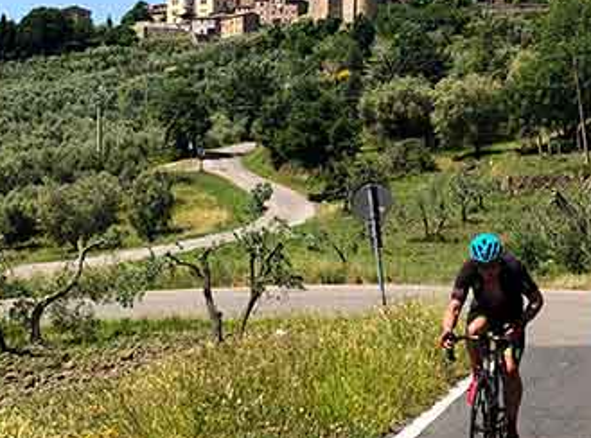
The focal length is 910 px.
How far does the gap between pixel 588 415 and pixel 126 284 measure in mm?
18200

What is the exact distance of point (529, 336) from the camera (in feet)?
60.0

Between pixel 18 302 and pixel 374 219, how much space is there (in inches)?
507

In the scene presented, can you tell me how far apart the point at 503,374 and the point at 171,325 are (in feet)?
67.2

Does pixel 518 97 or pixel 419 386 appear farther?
pixel 518 97

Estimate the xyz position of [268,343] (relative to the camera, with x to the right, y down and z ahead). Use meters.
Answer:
(-0.33, 1.58, 11.57)

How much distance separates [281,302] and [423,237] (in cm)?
2181

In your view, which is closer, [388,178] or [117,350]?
[117,350]

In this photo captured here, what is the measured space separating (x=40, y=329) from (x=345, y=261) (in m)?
15.1

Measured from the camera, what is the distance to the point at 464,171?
7005 cm

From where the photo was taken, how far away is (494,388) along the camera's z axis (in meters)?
6.91

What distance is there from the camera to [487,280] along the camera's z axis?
7047 mm

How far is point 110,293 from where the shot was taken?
2794cm

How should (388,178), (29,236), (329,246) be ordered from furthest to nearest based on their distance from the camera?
(388,178) > (29,236) > (329,246)

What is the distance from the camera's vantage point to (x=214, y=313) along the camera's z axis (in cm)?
2168

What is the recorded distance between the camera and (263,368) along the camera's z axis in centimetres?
918

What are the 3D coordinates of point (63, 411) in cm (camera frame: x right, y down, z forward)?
(-235, 197, 944)

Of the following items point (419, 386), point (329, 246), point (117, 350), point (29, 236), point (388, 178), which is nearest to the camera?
point (419, 386)

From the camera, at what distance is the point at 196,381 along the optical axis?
834cm

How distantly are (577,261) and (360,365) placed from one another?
25.1m

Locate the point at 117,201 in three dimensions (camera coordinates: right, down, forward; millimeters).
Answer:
(-11812, -1132, 61708)

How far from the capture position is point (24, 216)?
5942 cm

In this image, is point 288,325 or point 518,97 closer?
point 288,325
